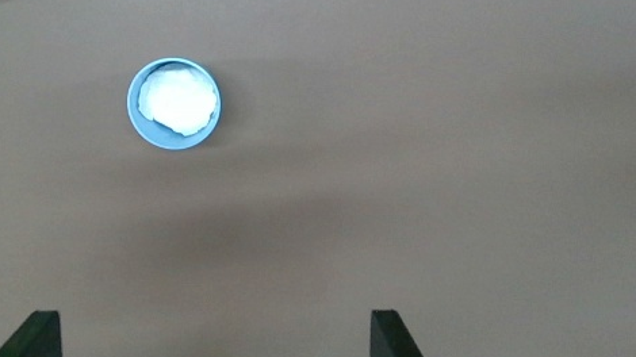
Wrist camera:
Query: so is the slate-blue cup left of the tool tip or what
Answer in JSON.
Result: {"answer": true}
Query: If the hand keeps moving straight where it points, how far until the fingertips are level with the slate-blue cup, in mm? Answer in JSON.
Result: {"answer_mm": 378}
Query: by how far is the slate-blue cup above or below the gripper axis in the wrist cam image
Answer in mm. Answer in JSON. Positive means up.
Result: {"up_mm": 50}
